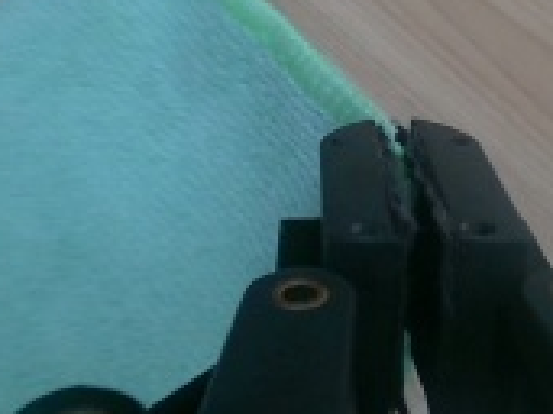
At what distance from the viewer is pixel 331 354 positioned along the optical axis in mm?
65

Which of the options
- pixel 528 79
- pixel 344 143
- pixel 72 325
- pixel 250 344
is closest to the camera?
pixel 250 344

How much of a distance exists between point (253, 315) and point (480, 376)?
0.091 ft

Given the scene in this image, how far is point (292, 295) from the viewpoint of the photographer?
0.076 meters

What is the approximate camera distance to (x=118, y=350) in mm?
128

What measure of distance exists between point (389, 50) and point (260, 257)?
2.43 inches

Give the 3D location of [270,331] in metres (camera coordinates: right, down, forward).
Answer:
(0.000, 0.012, 0.068)

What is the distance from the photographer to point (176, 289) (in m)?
0.136

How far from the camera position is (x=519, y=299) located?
2.85 inches

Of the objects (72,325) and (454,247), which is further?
(72,325)

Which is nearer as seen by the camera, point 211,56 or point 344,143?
point 344,143

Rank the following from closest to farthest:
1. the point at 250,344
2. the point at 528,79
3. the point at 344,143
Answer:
the point at 250,344
the point at 344,143
the point at 528,79

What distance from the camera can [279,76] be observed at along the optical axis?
0.160m

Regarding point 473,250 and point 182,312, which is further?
point 182,312

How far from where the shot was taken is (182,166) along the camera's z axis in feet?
0.499

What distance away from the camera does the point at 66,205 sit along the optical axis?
0.147 meters

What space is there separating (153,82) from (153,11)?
21 mm

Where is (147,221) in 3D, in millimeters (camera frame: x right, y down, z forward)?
(-26, 3, 145)

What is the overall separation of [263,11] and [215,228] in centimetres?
5.7

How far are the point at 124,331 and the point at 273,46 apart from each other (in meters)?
0.073

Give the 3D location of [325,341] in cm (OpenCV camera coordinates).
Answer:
(0.5, 1.2, 6.7)

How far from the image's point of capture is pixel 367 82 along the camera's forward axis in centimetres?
16.2

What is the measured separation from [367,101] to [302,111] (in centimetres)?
1.5
